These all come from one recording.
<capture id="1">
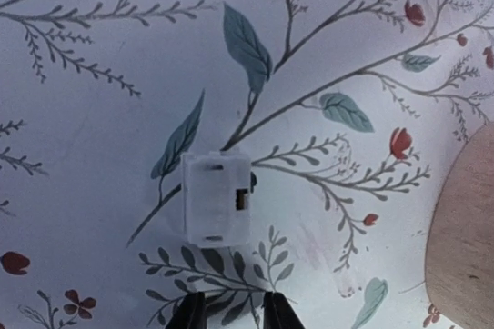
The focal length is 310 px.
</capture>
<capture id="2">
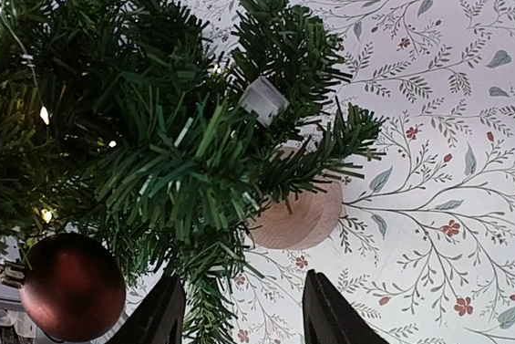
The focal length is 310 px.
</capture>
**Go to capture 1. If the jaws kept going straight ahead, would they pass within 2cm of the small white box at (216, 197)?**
no

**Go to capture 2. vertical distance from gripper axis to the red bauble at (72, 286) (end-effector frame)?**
Estimate: 0.7cm down.

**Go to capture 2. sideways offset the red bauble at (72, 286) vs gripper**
Roughly 6.3cm to the left for the red bauble at (72, 286).

